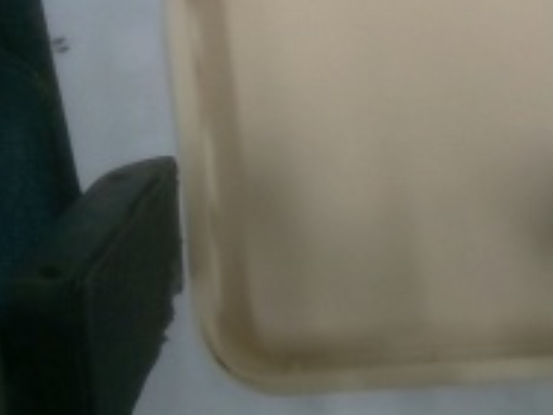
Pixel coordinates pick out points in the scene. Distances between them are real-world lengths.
| the spot at pixel [119, 366] to the spot at pixel [33, 384] dist | 1 cm |
| the spot at pixel [233, 360] range from camera | 13 cm |
| camera range to the spot at pixel [198, 348] | 13 cm |
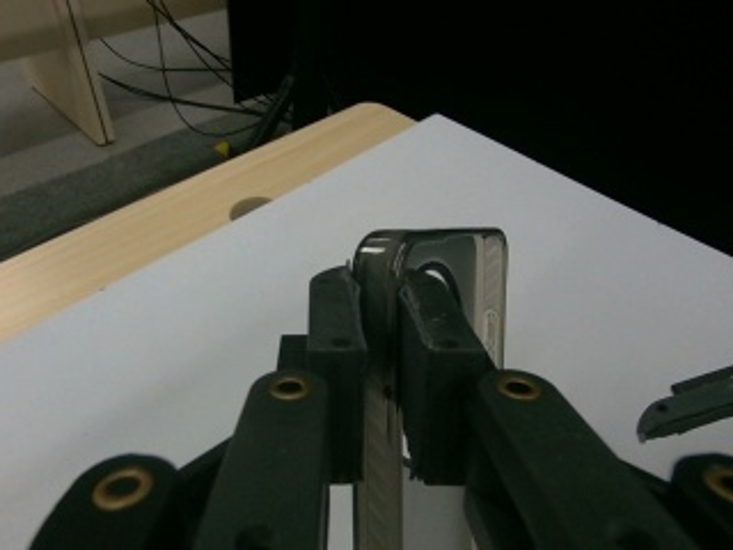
| the spot at pixel [484, 241] to the spot at pixel [486, 500] dist | 7 cm |
| the spot at pixel [243, 76] range from camera | 144 cm |
| camera range to the spot at pixel [569, 191] | 48 cm |
